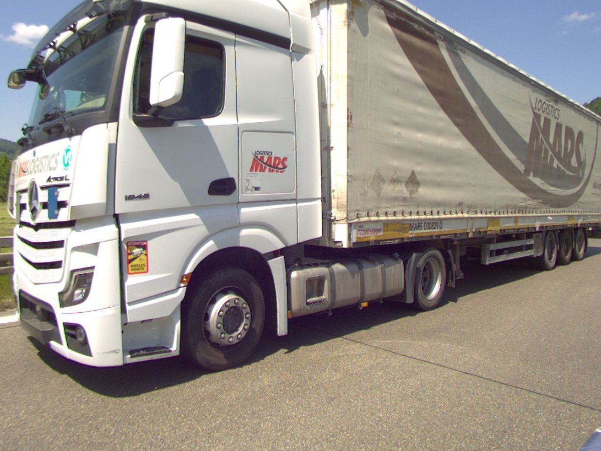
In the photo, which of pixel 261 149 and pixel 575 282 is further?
pixel 575 282

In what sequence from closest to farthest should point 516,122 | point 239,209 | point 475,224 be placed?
point 239,209, point 475,224, point 516,122

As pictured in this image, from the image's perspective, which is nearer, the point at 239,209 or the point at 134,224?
the point at 134,224

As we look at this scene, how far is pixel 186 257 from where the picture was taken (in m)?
3.78

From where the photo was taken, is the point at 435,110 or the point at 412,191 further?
the point at 435,110

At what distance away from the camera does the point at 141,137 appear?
3.52m

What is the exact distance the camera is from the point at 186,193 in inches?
149

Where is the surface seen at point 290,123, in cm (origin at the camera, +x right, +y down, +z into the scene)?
(-11, -101, 467)

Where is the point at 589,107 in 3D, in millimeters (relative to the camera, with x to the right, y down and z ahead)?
(7647, -3037, 13039)

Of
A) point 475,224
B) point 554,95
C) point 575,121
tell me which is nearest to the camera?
point 475,224

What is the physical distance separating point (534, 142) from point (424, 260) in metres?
5.04

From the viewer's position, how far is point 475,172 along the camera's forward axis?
779 centimetres

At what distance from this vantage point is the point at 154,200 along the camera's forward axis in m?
3.60

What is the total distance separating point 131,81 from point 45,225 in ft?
6.19

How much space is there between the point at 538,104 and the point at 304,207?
294 inches

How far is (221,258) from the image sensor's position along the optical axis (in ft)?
15.6

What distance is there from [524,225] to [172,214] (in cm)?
790

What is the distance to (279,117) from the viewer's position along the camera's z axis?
4570 mm

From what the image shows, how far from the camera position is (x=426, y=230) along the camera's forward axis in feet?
21.7

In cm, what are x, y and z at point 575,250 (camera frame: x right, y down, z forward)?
(681, 59, 1234)

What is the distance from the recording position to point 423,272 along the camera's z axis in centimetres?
657

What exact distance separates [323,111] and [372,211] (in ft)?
4.46

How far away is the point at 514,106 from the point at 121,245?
8042mm
